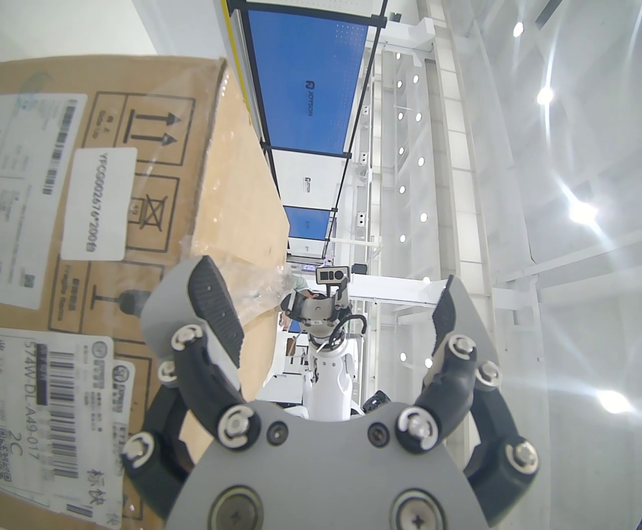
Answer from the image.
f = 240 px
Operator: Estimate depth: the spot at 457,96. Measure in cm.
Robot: Depth: 524.0 centimeters.
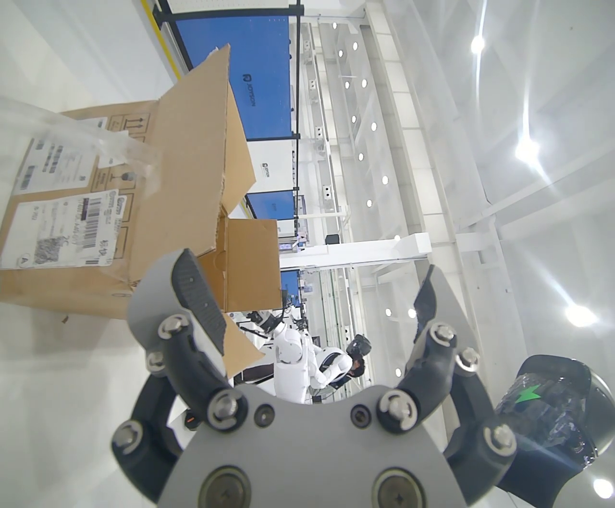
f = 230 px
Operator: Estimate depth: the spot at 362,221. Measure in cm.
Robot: Depth: 670.9 centimeters.
